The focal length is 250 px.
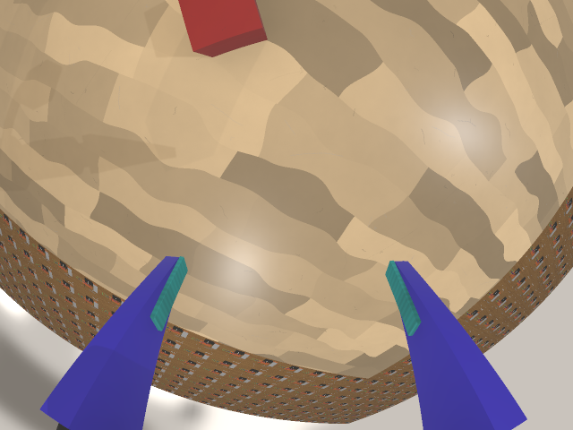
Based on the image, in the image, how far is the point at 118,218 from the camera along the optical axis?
265mm

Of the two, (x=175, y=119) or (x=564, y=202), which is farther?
(x=564, y=202)

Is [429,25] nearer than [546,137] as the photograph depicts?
Yes

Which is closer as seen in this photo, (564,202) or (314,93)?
(314,93)

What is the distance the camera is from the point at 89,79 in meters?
0.18

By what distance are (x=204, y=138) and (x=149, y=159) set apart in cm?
6.9

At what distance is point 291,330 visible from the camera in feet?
1.22

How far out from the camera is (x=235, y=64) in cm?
18.6

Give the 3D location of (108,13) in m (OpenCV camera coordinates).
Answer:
(-0.180, -0.203, 0.144)

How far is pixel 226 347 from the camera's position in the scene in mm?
2066

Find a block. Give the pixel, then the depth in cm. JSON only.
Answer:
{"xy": [222, 25], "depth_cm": 13.0}

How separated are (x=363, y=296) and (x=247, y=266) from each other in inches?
6.66

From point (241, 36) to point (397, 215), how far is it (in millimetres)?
237

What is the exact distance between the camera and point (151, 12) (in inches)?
6.02

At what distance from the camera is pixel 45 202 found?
0.824 feet

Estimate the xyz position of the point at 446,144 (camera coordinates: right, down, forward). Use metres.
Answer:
(0.171, -0.075, 0.220)

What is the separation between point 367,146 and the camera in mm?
225

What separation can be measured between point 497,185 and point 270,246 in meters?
0.31
